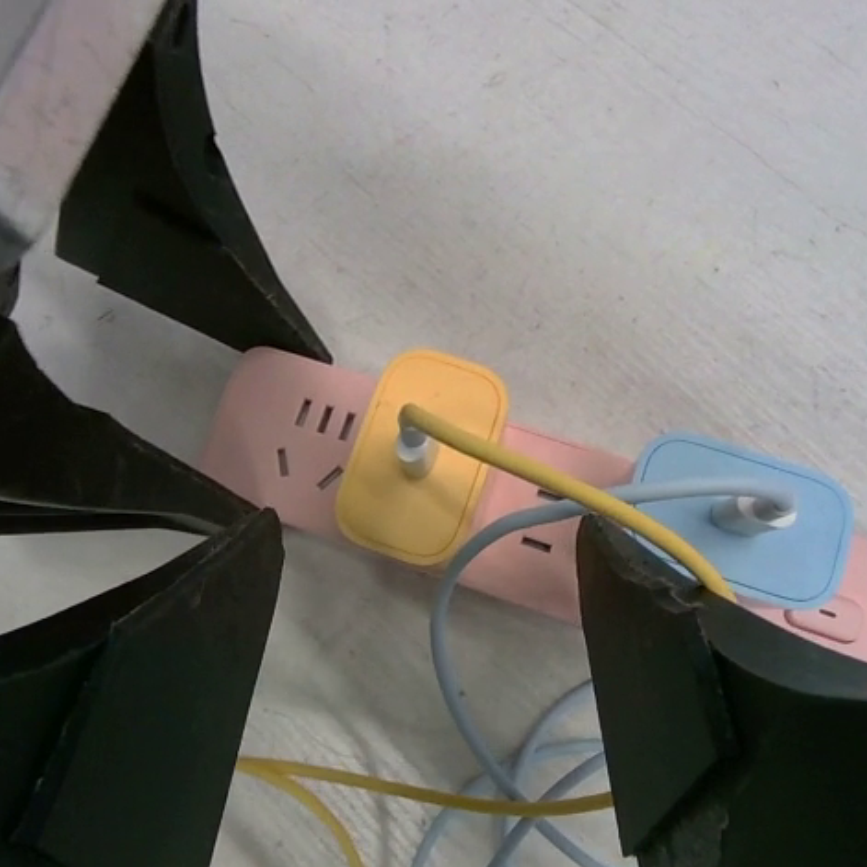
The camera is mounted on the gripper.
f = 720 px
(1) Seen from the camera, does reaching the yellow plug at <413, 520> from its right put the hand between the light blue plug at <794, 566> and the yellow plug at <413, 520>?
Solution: yes
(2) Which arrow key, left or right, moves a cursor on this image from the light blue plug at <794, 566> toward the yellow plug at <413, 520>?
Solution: left
